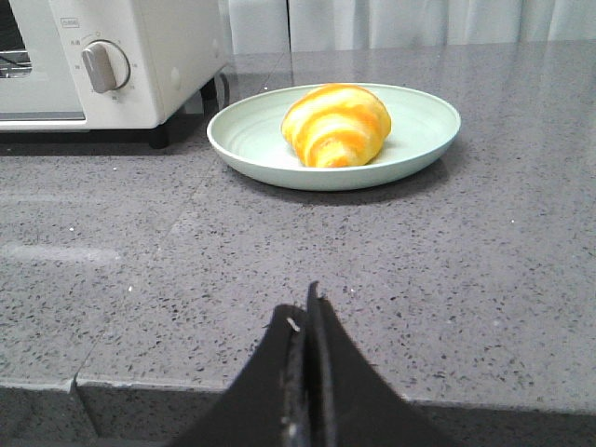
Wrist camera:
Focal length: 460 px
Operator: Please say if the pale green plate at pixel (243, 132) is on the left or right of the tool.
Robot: left
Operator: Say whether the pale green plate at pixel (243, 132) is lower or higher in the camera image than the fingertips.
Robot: higher
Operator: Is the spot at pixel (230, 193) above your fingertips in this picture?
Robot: yes
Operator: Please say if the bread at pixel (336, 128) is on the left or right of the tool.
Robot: right
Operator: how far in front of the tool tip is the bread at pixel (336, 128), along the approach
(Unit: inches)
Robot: 8.7 inches
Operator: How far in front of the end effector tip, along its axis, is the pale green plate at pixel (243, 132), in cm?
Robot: 29.9 centimetres
